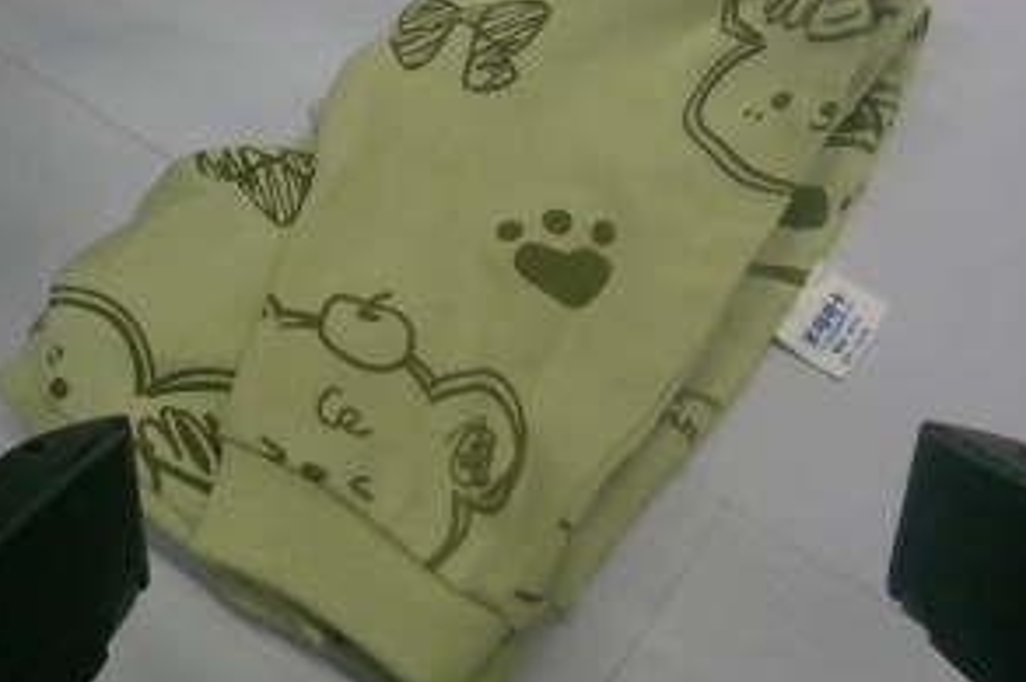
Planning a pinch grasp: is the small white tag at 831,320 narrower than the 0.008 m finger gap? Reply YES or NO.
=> NO
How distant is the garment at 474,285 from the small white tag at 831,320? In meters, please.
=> About 0.092 m
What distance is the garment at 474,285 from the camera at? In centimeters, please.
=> About 18.0 cm
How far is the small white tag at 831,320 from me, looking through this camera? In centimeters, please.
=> About 19.2 cm
